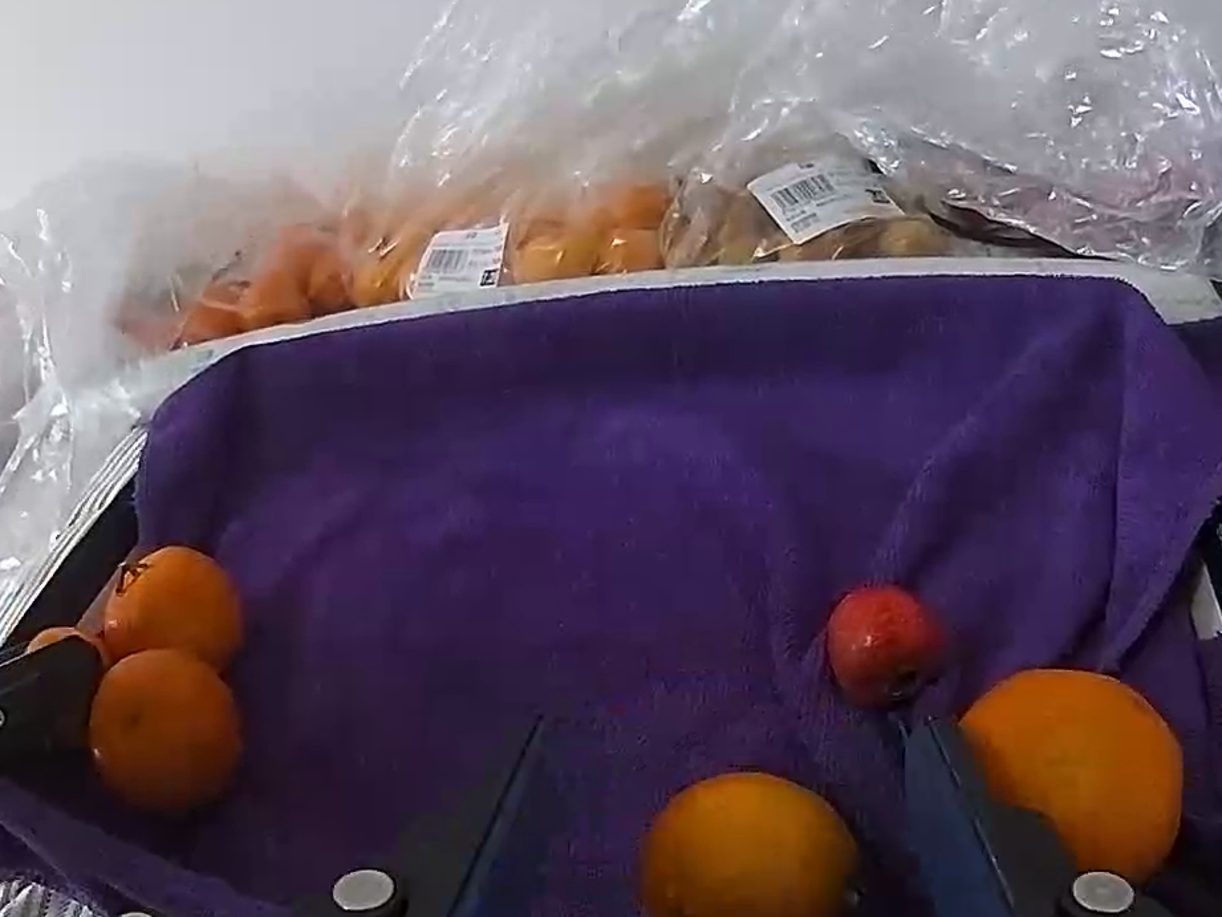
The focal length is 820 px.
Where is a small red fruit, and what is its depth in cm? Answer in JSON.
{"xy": [882, 642], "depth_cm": 15.2}
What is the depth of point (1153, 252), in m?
0.220
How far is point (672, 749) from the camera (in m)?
0.162
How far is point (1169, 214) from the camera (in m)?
0.216
